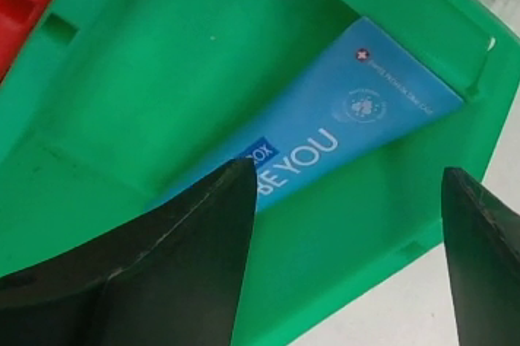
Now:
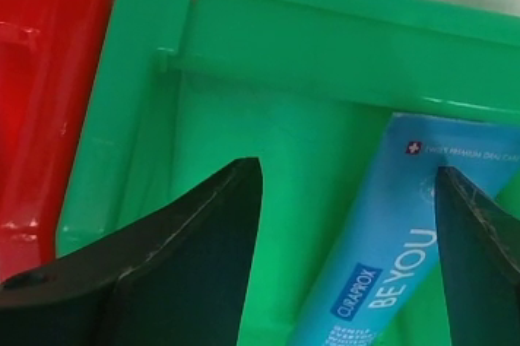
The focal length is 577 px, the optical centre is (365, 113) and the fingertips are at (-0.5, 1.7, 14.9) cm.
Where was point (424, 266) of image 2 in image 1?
[313, 169]
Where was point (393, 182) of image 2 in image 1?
[330, 78]
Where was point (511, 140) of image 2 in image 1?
[433, 94]
